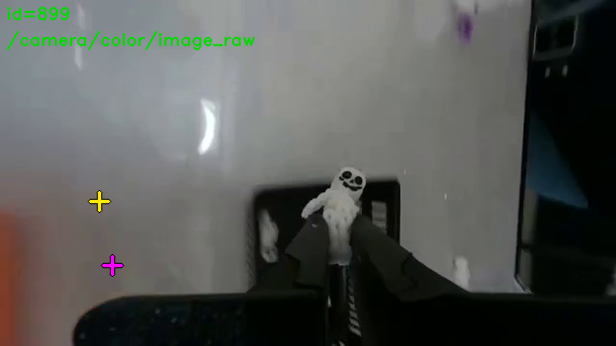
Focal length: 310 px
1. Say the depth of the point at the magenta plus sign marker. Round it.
~0.19 m
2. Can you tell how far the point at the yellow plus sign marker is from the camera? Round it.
~0.18 m
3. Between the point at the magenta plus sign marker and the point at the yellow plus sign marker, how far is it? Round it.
~0.04 m
